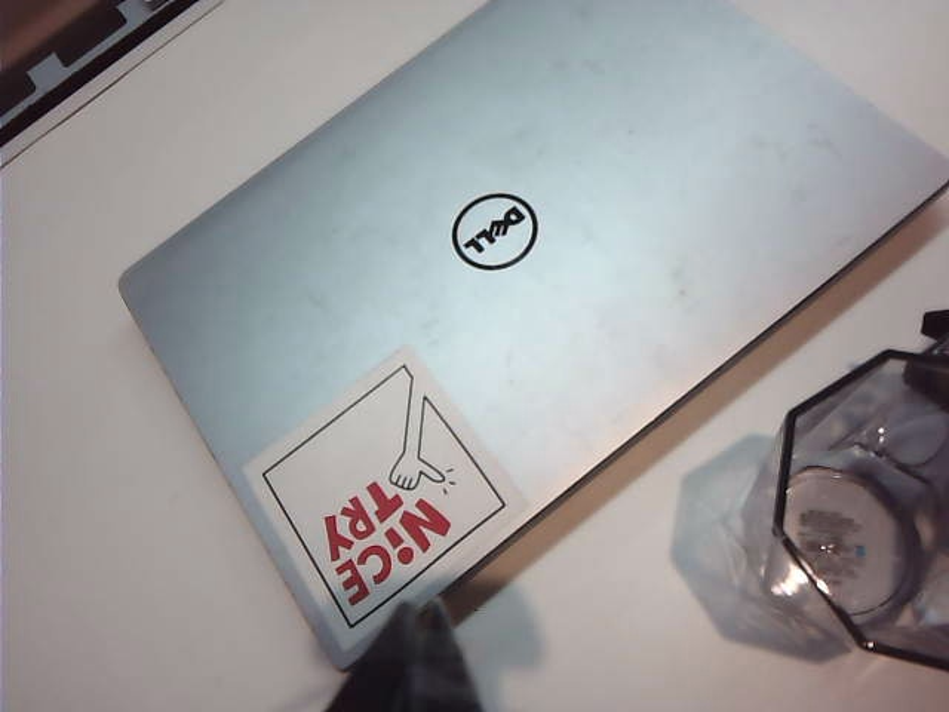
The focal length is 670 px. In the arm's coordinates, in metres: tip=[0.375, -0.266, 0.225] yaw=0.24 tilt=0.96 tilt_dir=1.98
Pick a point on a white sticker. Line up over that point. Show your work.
White sticker: pixel (383, 496)
Spot straight below the gripper: (574, 656)
Error right in the picture ≈ -0.073 m
Error up in the picture ≈ 0.058 m
Picture right, in the arm's axes = (cos(yaw), sin(yaw)) = (cos(0.24), sin(0.24)) = (0.971, 0.238)
Picture up, in the arm's axes = (-sin(yaw), cos(yaw)) = (-0.238, 0.971)
Move = error right · picture right + error up · picture up = -0.073 · (0.971, 0.238) + 0.058 · (-0.238, 0.971) = (-0.085, 0.039) m
Goal = tip + move = (0.375, -0.266) + (-0.085, 0.039) = (0.290, -0.227) m
Distance to move = √((-0.085)² + 0.039²) = 0.094 m
Lined up already (within 0.02 m)? 0.094 ≥ 0.02, so no
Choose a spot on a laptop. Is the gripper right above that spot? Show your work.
Laptop: pixel (442, 307)
Spot straight below the gripper: (574, 656)
Error right in the picture ≈ -0.050 m
Error up in the picture ≈ 0.142 m
Picture right, in the arm's axes = (cos(yaw), sin(yaw)) = (cos(0.24), sin(0.24)) = (0.971, 0.238)
Picture up, in the arm's axes = (-sin(yaw), cos(yaw)) = (-0.238, 0.971)
Move = error right · picture right + error up · picture up = -0.050 · (0.971, 0.238) + 0.142 · (-0.238, 0.971) = (-0.082, 0.126) m
Goal = tip + move = (0.375, -0.266) + (-0.082, 0.126) = (0.293, -0.140) m
Distance to move = √((-0.082)² + 0.126²) = 0.150 m
Lined up (within 0.02 m)? 0.150 ≥ 0.02, so no
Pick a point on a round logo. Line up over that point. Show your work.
Round logo: pixel (496, 229)
Spot straight below the gripper: (574, 656)
Error right in the picture ≈ -0.025 m
Error up in the picture ≈ 0.179 m
Picture right, in the arm's axes = (cos(yaw), sin(yaw)) = (cos(0.24), sin(0.24)) = (0.971, 0.238)
Picture up, in the arm's axes = (-sin(yaw), cos(yaw)) = (-0.238, 0.971)
Move = error right · picture right + error up · picture up = -0.025 · (0.971, 0.238) + 0.179 · (-0.238, 0.971) = (-0.067, 0.168) m
Goal = tip + move = (0.375, -0.266) + (-0.067, 0.168) = (0.308, -0.098) m
Distance to move = √((-0.067)² + 0.168²) = 0.181 m
Lined up already (within 0.02 m)? 0.181 ≥ 0.02, so no
